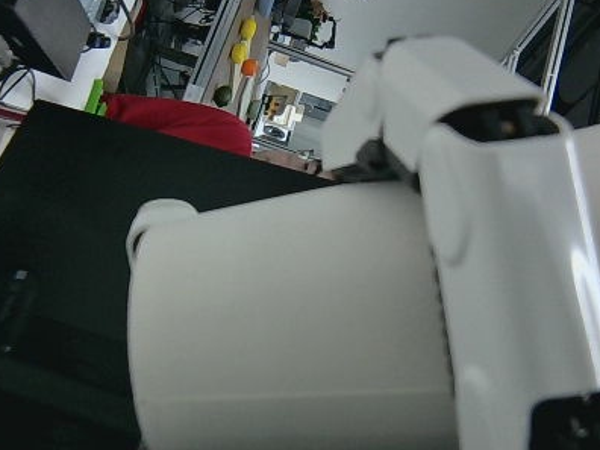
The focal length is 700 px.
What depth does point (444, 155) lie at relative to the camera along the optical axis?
9.1 centimetres

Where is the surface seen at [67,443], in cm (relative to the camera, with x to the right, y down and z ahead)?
(-18.7, 17.5, 55.3)

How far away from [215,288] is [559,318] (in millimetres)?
57

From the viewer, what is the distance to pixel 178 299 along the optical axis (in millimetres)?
119

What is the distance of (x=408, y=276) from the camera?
0.348 ft

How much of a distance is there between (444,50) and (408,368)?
4.9cm

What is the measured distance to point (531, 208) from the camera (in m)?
0.084

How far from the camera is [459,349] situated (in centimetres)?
8.9

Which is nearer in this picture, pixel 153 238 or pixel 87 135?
pixel 153 238

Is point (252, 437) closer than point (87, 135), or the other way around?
point (252, 437)

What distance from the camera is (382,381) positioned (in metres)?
0.104

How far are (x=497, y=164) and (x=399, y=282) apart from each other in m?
0.027

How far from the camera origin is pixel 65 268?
0.616 m

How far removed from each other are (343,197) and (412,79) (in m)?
0.023

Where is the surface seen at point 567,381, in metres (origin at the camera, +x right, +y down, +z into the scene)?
(0.030, 0.018, 0.078)

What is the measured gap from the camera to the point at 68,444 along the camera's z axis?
1.813ft

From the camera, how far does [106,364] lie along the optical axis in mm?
579

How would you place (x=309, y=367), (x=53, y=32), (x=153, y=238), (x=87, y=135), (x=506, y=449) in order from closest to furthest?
(x=506, y=449)
(x=309, y=367)
(x=153, y=238)
(x=87, y=135)
(x=53, y=32)

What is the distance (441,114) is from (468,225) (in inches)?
0.70

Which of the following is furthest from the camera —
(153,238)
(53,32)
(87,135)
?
(53,32)

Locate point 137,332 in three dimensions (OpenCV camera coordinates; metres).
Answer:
(-0.028, 0.019, 0.120)

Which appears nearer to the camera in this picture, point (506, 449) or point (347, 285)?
point (506, 449)
